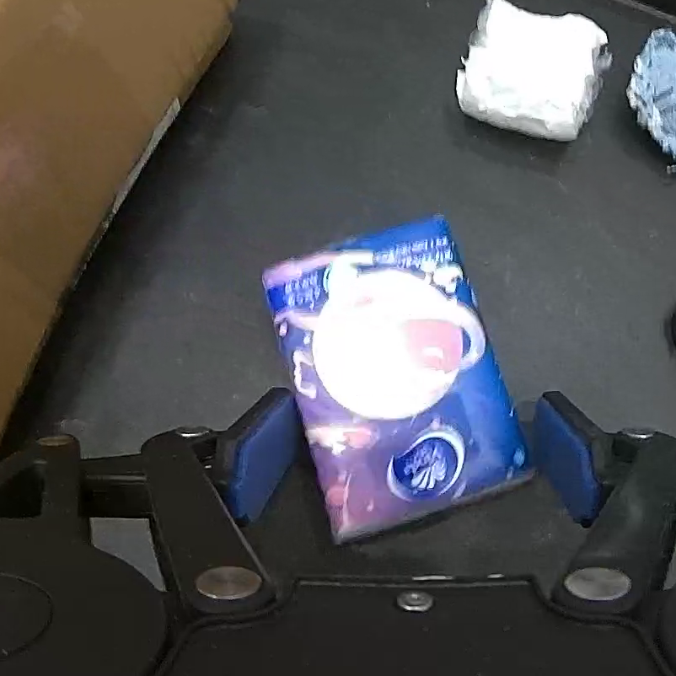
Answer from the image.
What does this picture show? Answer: A black gripper with blue pads on its jaws is positioned around a blue and purple printed packet on a dark surface.
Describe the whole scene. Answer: A shiny blue and purple packet lies on a dark surface between the open jaws of a black gripper. A brown, box-like object fills the upper left. A white crumpled-looking item and part of a light blue one are at the upper right.
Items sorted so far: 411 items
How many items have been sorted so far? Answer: So far, 411 items have been sorted.
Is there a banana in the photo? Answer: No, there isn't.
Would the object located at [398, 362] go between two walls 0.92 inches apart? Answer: Nope
